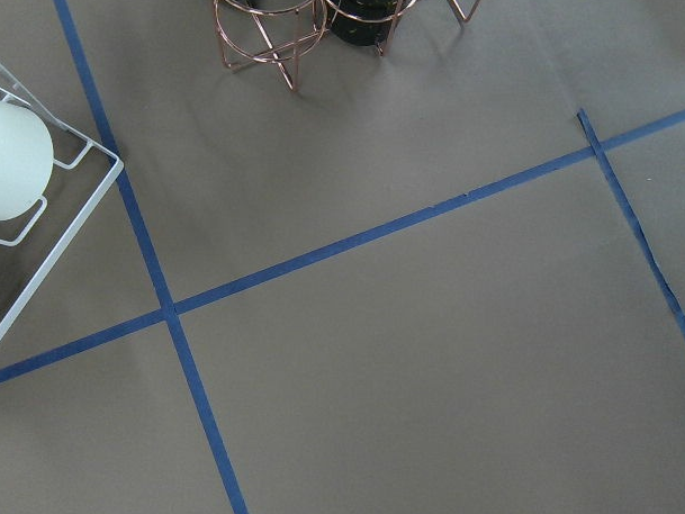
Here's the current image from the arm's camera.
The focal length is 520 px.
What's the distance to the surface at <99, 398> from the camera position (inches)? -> Somewhere near 15.4 in.
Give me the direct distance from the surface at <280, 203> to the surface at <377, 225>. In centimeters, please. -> approx 8.3 cm
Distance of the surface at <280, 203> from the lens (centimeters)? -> 43.4 cm.
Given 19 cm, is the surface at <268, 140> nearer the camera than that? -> no
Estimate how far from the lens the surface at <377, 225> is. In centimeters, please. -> It's roughly 44.0 cm from the lens.
